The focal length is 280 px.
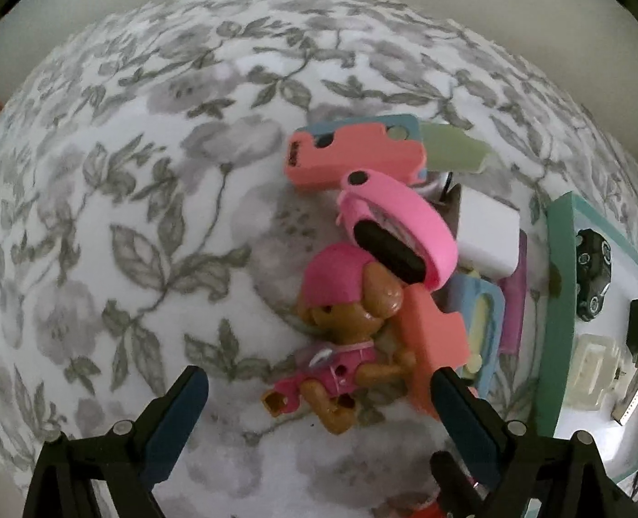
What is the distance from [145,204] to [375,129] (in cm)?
13.6

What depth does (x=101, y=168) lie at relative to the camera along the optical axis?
0.498 ft

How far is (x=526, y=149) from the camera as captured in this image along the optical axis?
0.587ft

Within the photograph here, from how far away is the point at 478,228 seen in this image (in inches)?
4.97

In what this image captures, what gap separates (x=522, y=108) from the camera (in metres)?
0.19

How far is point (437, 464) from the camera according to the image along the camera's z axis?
104 millimetres

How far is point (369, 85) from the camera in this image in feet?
0.60

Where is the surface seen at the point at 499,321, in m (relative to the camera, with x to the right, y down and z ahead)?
(0.095, 0.030, 0.122)

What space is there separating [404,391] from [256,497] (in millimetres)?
99

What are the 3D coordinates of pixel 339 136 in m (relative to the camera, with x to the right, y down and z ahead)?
(0.010, -0.062, 0.131)

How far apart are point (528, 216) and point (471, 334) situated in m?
0.11

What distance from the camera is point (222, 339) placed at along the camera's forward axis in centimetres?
12.8

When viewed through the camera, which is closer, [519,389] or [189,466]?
[189,466]

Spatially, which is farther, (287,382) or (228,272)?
(228,272)

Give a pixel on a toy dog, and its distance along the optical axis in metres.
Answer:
(341, 337), 0.110 metres

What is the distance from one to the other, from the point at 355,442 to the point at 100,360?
5.96 inches

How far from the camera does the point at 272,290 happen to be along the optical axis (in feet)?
0.45

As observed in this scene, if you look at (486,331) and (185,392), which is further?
(486,331)
